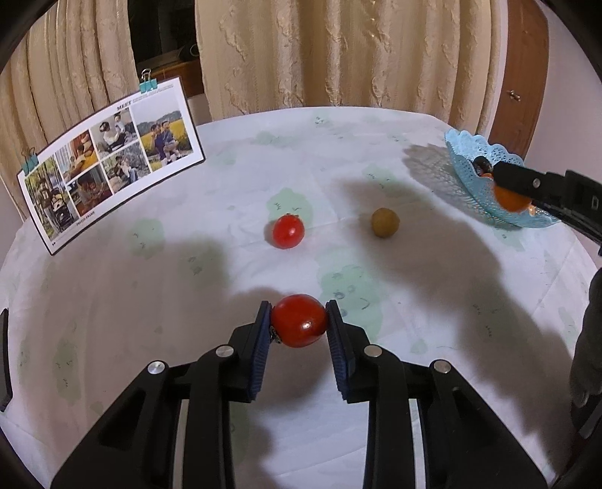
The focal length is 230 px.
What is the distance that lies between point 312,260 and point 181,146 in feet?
0.832

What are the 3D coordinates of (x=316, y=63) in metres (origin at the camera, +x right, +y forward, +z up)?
(0.049, 0.493, 0.519)

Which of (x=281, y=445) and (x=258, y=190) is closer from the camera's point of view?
(x=281, y=445)

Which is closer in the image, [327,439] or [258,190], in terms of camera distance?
[327,439]

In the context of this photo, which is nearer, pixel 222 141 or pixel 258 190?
pixel 258 190

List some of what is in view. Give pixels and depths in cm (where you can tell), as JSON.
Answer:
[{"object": "photo collage board", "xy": [109, 151]}, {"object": "small brown-green fruit", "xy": [385, 223], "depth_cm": 18.6}, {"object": "red tomato", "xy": [299, 320], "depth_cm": 10.6}]

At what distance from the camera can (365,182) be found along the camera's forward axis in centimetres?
25.4

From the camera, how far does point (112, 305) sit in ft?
0.497

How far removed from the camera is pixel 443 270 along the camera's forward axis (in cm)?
16.9

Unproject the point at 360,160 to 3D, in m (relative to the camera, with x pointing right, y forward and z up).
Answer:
(0.083, 0.289, 0.118)

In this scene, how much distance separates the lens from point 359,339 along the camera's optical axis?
87 millimetres

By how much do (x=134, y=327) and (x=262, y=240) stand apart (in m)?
0.132

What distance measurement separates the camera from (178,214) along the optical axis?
0.226 metres

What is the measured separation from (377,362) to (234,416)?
9.4 cm

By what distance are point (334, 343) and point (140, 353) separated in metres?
0.140

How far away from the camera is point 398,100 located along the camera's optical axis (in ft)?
2.224

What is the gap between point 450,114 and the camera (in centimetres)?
70.4

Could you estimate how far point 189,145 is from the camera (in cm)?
28.3
